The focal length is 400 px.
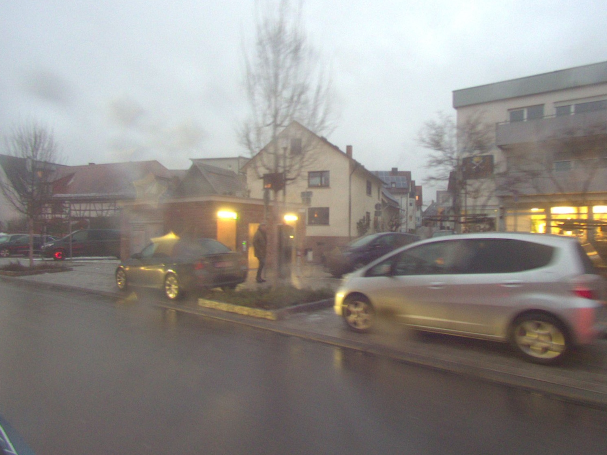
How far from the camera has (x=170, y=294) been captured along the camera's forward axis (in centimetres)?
955

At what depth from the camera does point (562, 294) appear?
174 inches

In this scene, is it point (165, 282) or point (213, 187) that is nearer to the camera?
point (165, 282)

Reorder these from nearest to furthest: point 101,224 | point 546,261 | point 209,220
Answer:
point 546,261
point 209,220
point 101,224

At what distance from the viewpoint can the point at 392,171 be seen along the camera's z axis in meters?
77.1

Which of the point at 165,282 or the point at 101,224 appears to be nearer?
the point at 165,282

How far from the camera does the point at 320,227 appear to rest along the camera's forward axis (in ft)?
97.6

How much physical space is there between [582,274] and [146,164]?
53100 mm

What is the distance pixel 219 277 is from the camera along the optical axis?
31.1 ft

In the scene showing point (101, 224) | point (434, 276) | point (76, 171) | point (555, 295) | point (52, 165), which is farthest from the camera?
point (76, 171)

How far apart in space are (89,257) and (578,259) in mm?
25892

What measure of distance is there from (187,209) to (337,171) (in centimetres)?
1494

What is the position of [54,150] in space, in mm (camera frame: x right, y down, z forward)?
(-10721, -3235, 17864)

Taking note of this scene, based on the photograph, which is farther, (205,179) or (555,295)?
(205,179)

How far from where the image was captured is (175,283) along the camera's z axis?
955cm

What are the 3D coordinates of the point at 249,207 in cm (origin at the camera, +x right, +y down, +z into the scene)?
(-233, -86, 1753)

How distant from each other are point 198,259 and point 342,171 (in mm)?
21158

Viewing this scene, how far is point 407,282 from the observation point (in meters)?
5.60

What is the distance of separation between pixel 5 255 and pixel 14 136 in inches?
590

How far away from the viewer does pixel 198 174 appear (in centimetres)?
4396

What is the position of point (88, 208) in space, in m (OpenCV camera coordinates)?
(-25.71, -2.24, 49.50)

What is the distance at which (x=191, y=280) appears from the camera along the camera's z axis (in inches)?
357

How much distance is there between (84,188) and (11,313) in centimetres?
4860
